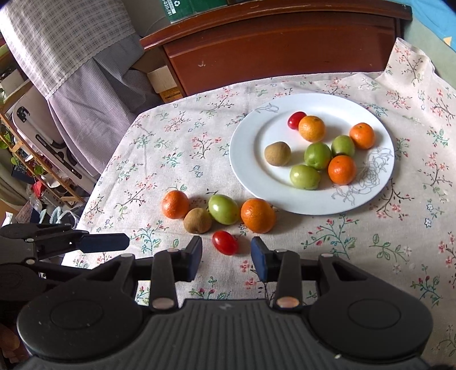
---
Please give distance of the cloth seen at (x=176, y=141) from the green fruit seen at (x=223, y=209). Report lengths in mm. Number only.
183
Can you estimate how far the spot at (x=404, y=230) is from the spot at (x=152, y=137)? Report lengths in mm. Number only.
406
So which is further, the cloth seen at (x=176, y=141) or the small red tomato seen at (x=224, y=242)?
cloth
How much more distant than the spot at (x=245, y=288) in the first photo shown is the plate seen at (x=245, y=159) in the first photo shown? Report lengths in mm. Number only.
75
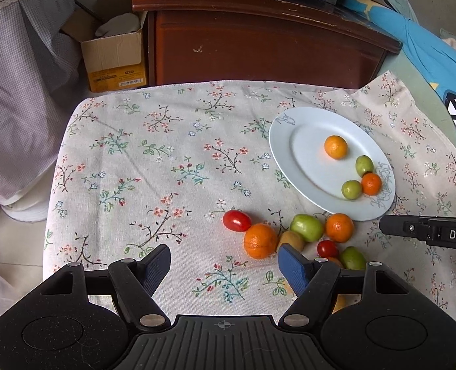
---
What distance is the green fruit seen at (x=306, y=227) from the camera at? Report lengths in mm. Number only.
232
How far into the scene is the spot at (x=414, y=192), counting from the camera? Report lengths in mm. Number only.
314
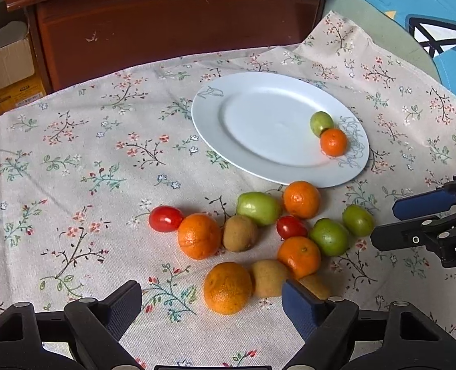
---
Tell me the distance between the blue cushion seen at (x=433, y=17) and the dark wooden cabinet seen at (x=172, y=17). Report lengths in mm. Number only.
355
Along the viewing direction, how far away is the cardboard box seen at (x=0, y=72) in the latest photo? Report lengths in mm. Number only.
356
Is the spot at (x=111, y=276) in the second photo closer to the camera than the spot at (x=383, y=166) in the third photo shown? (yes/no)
Yes
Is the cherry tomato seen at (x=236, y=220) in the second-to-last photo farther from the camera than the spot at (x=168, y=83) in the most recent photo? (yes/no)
No
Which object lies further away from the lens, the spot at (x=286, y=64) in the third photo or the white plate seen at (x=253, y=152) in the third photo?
spot at (x=286, y=64) in the third photo
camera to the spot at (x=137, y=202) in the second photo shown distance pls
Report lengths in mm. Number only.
242
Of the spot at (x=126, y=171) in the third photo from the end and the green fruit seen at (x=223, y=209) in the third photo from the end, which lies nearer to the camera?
green fruit seen at (x=223, y=209) in the third photo from the end
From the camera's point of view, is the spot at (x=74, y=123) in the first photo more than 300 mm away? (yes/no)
Yes
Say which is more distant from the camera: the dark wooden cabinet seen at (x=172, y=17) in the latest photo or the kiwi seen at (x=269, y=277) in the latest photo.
dark wooden cabinet
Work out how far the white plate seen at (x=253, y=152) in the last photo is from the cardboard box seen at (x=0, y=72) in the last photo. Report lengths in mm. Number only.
425
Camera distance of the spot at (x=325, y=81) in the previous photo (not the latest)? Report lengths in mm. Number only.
423
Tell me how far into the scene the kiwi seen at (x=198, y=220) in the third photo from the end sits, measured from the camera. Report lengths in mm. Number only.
207
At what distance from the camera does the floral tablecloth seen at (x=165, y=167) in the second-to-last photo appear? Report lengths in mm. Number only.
276
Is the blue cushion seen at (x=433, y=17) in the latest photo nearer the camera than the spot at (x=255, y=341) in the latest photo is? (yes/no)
No
